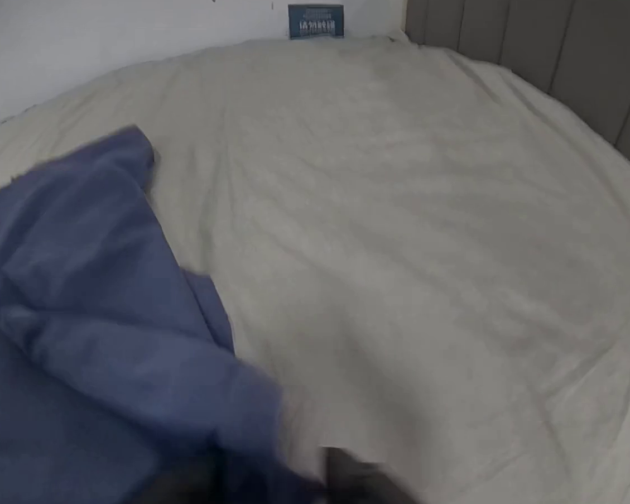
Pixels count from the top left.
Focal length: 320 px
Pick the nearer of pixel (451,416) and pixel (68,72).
Pixel (451,416).
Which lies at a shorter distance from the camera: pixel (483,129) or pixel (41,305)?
Pixel (41,305).
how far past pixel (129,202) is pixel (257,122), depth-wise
12.5 cm.
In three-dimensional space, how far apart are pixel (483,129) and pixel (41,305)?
43.8 cm.
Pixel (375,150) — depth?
27.7 cm.
